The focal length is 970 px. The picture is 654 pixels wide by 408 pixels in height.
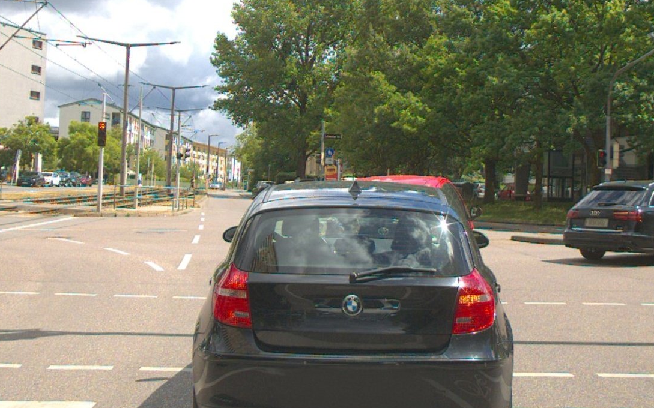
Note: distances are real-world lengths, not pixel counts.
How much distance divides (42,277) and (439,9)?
3874cm

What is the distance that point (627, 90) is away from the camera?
34.4 metres

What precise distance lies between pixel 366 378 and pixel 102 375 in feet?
10.3

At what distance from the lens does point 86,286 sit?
12313mm

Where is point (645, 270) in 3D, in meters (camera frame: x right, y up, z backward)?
(5.20, -1.03, -16.00)

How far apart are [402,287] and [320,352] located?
19.5 inches

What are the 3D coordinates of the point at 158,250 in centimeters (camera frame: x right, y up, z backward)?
(-319, -84, -1842)

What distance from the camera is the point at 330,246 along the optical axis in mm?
6164

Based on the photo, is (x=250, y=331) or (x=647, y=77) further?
(x=647, y=77)

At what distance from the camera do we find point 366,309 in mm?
4659

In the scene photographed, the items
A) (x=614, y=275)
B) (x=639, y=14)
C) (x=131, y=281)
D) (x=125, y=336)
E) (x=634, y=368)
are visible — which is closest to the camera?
(x=634, y=368)

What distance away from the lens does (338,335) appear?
15.4 feet

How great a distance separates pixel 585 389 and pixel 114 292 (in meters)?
6.53

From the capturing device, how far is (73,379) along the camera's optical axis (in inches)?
275

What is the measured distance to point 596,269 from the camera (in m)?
16.2

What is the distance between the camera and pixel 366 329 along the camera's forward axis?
4.61 meters

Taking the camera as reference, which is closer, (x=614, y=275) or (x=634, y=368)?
(x=634, y=368)

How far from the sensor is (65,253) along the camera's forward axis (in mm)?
17360

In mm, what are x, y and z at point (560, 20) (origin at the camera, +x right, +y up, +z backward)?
(8615, 6462, -35670)

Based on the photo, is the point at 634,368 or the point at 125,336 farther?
the point at 125,336

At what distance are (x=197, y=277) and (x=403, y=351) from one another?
9.37 meters

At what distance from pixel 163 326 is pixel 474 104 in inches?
1446

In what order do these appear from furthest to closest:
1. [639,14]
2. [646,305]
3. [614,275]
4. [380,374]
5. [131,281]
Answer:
[639,14] → [614,275] → [131,281] → [646,305] → [380,374]
